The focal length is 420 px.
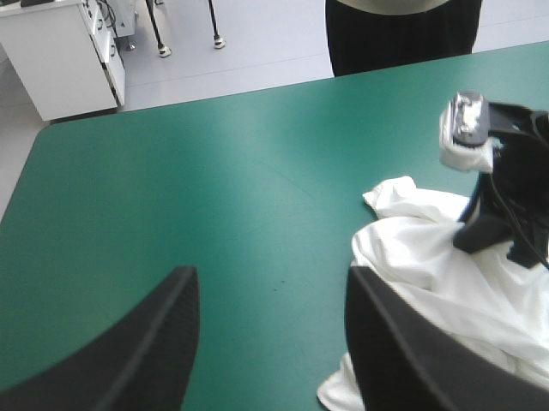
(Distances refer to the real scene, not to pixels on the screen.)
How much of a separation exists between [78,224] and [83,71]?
1.86m

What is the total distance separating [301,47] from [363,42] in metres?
1.71

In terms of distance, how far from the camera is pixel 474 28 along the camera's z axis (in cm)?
103.4

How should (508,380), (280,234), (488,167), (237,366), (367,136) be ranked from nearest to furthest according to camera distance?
(508,380)
(488,167)
(237,366)
(280,234)
(367,136)

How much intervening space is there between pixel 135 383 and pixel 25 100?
9.571 ft

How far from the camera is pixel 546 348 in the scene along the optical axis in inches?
15.08

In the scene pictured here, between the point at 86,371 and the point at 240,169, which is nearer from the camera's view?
the point at 86,371

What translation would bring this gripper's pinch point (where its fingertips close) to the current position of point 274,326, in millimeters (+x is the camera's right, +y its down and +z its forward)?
(2, 115, 316)

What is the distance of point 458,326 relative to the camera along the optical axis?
41.2 cm

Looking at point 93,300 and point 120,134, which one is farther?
point 120,134

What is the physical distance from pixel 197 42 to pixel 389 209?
2.61m

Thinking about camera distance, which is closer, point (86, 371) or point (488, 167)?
point (86, 371)

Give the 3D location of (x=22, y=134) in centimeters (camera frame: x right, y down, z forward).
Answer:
(-132.8, -26.6, 229.5)

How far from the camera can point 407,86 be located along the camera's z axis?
0.73 meters

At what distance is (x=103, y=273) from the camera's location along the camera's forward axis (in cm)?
51.2

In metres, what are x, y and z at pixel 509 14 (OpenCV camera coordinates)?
(1.433, -1.026, 2.572)

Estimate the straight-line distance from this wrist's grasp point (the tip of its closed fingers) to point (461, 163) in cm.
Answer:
26.4

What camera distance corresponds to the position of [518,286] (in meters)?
0.42

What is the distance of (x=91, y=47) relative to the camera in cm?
212.2

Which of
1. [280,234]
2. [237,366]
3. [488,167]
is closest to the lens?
[488,167]

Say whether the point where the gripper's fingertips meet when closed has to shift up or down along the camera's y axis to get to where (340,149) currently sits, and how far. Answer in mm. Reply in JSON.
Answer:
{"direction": "up", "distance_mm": 84}

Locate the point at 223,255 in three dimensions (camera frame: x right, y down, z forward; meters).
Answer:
(-0.057, 0.086, 0.511)

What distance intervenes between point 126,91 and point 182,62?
1.316 feet

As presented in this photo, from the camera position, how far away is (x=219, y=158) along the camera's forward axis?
648mm

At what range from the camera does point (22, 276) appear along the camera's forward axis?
1.719 ft

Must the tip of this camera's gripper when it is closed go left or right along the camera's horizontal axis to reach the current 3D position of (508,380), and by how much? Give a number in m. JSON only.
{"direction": "right", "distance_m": 0.035}

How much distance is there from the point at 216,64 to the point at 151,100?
479mm
